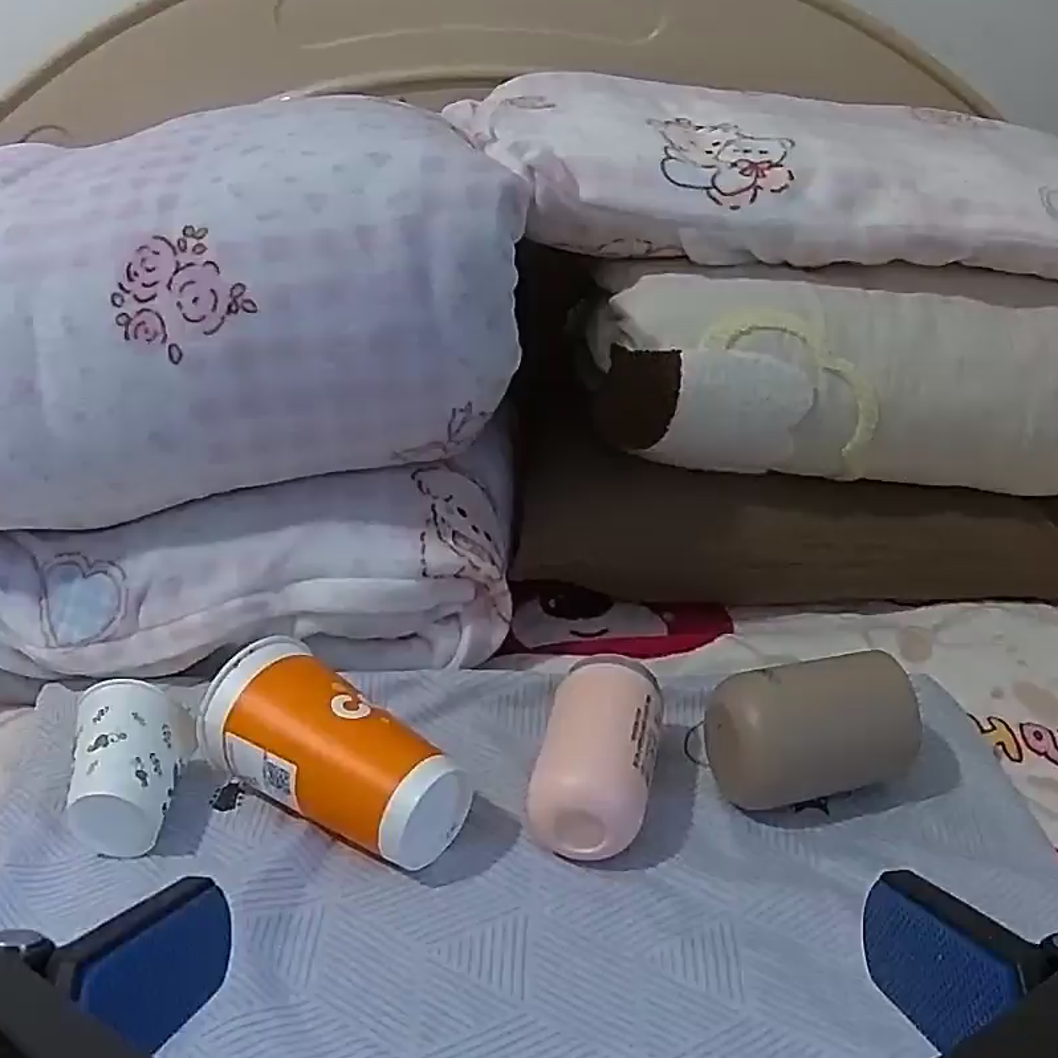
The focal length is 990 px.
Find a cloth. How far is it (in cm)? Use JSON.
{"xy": [28, 336], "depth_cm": 49.2}
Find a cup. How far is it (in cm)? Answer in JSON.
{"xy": [285, 724], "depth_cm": 49.0}
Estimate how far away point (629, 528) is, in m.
0.698
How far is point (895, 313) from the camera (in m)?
0.635
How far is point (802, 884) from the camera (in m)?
0.487
